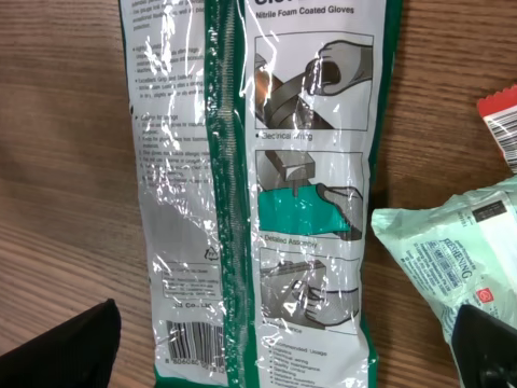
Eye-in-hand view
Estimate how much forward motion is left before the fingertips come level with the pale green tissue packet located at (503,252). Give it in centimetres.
3.6 centimetres ahead.
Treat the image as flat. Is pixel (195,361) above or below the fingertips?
Pixel (195,361) appears below the fingertips in the image.
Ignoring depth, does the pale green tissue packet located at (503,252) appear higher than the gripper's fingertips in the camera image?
Yes.
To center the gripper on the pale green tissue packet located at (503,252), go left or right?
The pale green tissue packet located at (503,252)? right.
